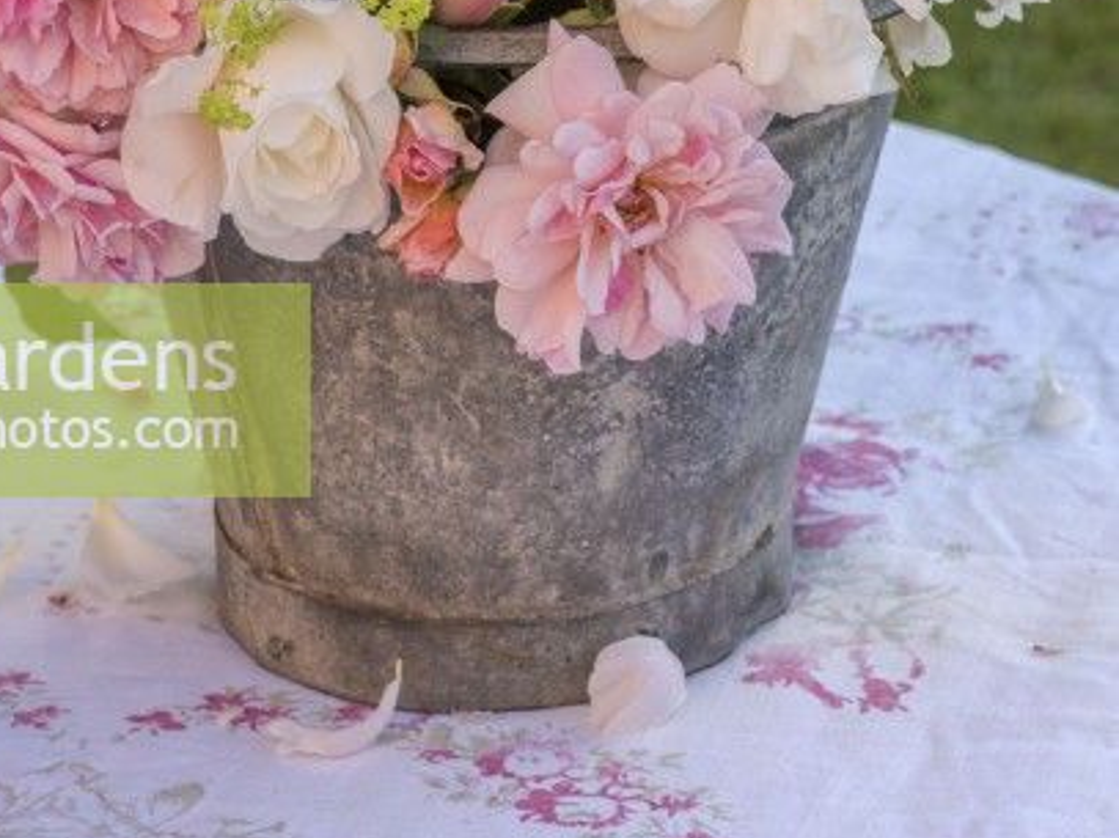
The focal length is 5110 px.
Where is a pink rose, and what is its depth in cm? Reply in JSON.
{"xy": [619, 207], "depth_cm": 148.0}
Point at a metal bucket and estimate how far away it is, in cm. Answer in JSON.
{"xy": [540, 465], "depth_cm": 156.4}
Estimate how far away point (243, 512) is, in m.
1.622
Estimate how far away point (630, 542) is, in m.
1.587
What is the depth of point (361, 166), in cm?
146.5
